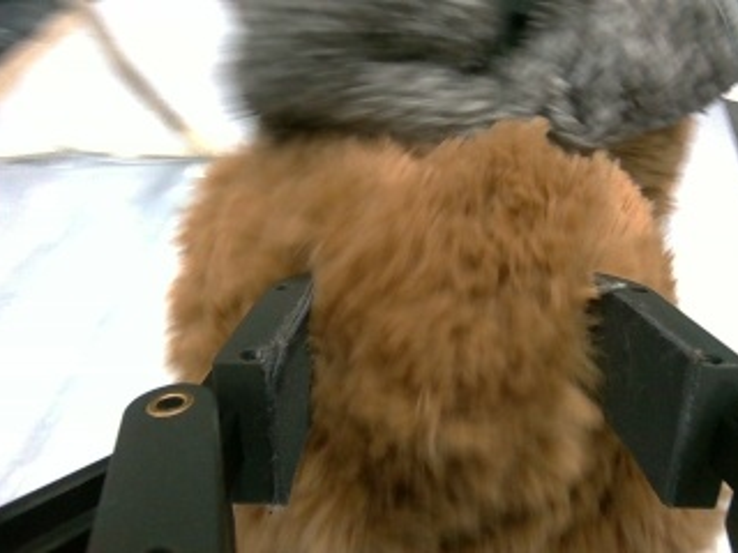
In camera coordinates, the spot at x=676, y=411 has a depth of 0.065 m.
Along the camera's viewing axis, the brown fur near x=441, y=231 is 0.092 m out.
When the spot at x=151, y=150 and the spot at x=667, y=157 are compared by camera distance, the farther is the spot at x=151, y=150.
